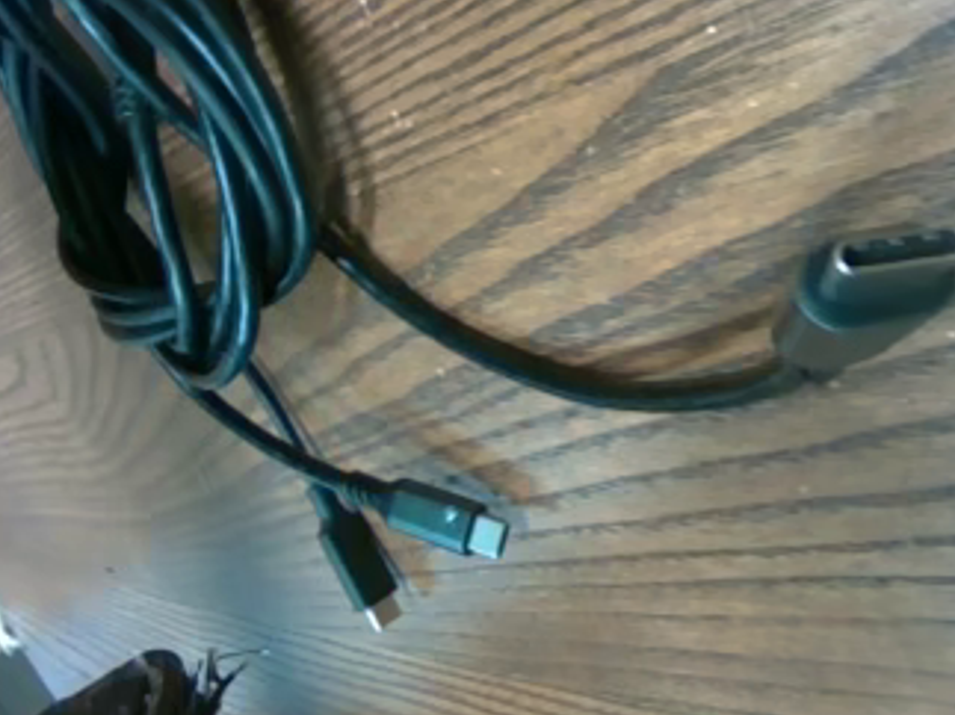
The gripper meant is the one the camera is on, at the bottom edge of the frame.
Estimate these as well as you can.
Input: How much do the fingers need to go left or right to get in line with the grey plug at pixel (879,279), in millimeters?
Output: Approximately 30 millimeters right.
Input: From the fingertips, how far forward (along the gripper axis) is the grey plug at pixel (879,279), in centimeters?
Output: 3.1 centimeters.
